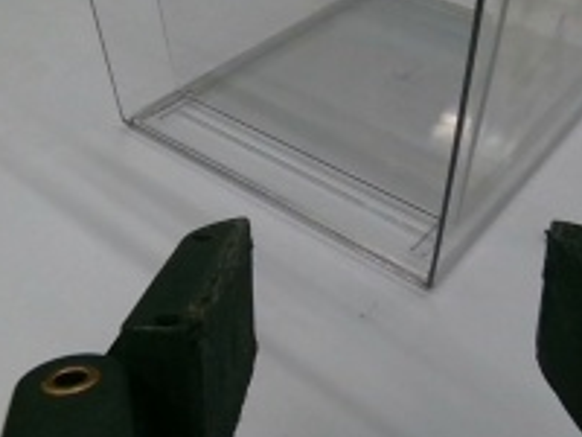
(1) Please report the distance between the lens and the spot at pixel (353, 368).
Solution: 18.9 cm
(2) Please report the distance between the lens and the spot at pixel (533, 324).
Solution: 19.8 cm
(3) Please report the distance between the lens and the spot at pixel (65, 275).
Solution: 22.2 cm
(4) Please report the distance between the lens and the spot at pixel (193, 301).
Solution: 7.7 cm
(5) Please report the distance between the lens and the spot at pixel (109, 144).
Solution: 27.7 cm
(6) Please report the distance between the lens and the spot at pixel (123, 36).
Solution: 25.6 cm
